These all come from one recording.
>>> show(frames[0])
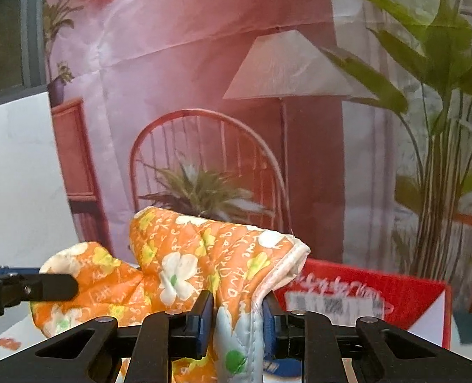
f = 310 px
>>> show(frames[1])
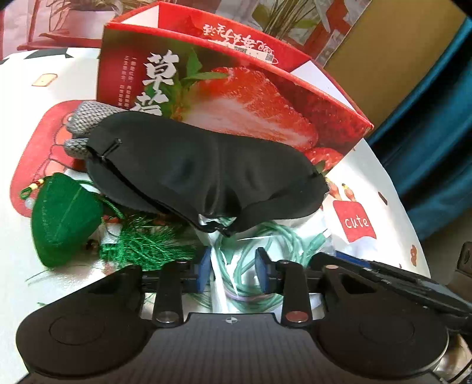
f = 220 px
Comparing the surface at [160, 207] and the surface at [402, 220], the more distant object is the surface at [402, 220].
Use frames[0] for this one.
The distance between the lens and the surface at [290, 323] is 9.4 cm.
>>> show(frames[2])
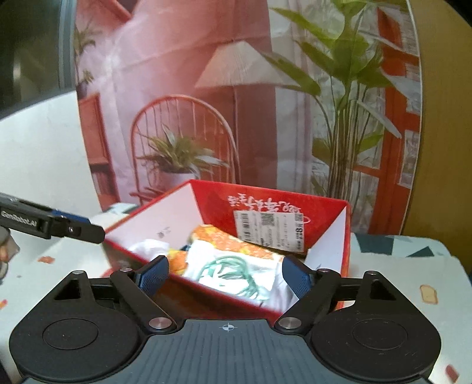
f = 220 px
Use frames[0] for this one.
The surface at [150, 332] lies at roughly 7.9 cm from the camera.
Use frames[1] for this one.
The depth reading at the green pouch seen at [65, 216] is 10.8 cm.
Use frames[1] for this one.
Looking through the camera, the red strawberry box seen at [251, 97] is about 19.2 cm away.
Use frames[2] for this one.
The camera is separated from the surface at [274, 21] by 39.2 cm.
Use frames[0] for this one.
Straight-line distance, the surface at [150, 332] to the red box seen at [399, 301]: 32.0 cm.
